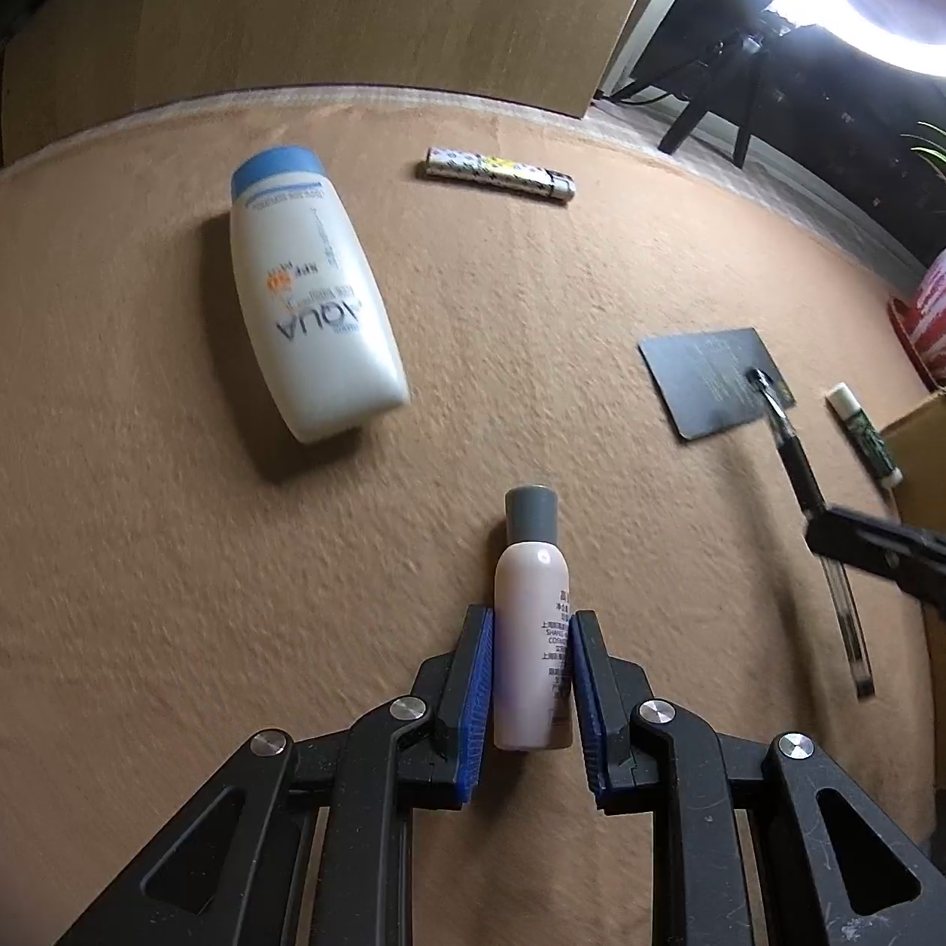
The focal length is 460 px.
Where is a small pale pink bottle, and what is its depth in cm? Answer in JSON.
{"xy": [533, 649], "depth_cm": 11.0}
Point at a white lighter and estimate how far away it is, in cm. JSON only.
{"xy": [500, 174], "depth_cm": 19.8}
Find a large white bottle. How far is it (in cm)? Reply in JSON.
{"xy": [315, 302], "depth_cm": 12.0}
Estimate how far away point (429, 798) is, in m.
0.066
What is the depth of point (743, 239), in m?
0.281
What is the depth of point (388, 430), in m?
0.140
